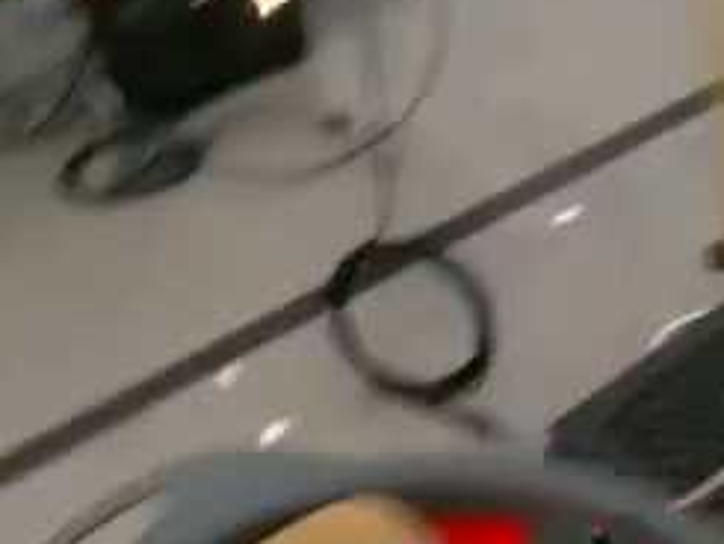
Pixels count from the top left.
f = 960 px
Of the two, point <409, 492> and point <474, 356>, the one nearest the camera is point <409, 492>.
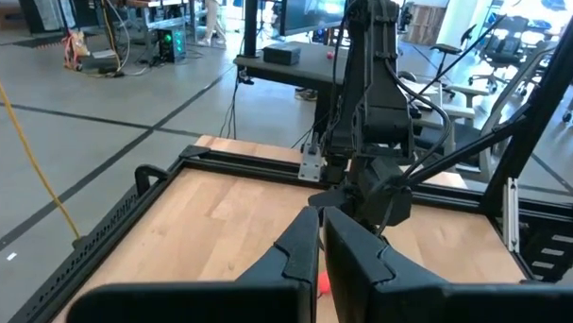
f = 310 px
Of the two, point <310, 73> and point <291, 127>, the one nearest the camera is point <310, 73>.
